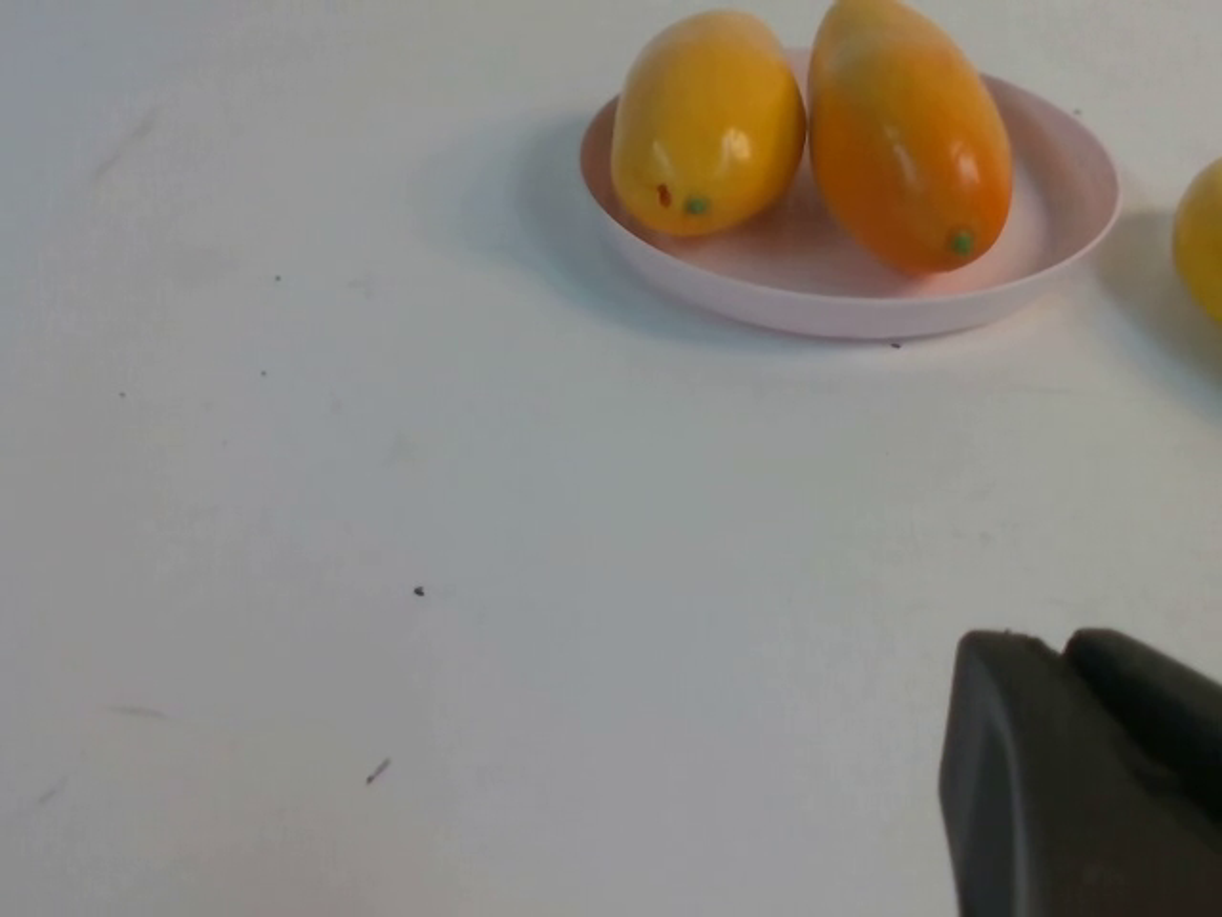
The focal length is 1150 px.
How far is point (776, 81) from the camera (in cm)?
37.0
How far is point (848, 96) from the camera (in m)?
0.36
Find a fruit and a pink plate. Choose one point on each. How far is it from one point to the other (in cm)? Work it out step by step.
Fruit: pixel (711, 115), depth ~ 35.7 cm
Pink plate: pixel (783, 272), depth ~ 38.5 cm
Offset across the image ~ 5.1 cm
Depth offset = 38.5 - 35.7 = 2.8 cm
Total distance = sqrt(offset across the image**2 + depth offset**2) = sqrt(5.1**2 + 2.8**2) = 5.8 cm
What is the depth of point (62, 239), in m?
0.41
